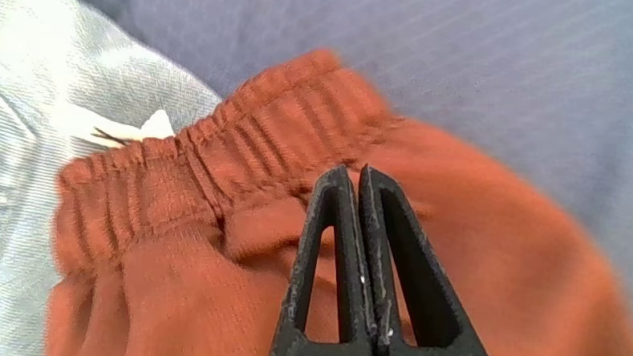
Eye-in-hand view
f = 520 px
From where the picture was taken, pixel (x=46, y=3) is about 0.218 meters away.
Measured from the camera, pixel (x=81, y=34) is 0.216 meters away.
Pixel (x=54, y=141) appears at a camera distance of 0.213 meters.
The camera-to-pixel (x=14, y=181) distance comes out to 0.209 meters.
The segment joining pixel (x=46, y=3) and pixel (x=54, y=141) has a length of 0.060 meters.
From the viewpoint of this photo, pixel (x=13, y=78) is 0.215 meters away.
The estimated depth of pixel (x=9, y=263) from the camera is 0.203 meters.
